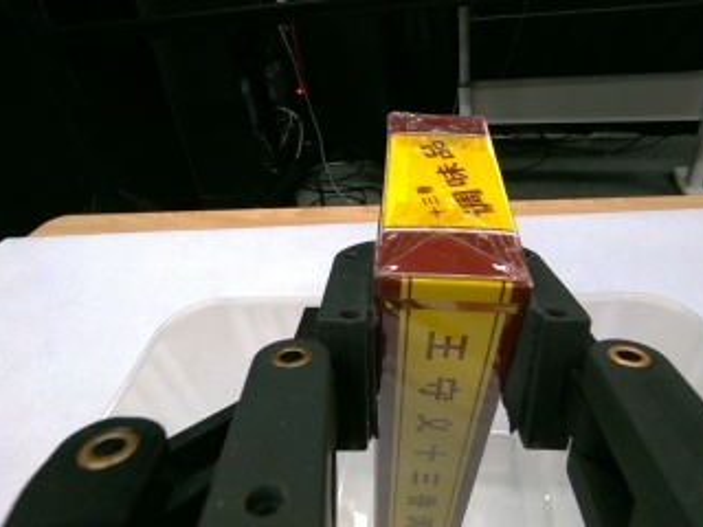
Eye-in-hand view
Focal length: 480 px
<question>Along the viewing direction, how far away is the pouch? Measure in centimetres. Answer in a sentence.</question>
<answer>The camera can't see the pouch from here.</answer>
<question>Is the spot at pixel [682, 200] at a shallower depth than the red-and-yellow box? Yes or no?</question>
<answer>No</answer>
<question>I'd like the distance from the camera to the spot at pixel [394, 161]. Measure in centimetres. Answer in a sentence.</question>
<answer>The distance between the lens and the spot at pixel [394, 161] is 10.6 cm.</answer>
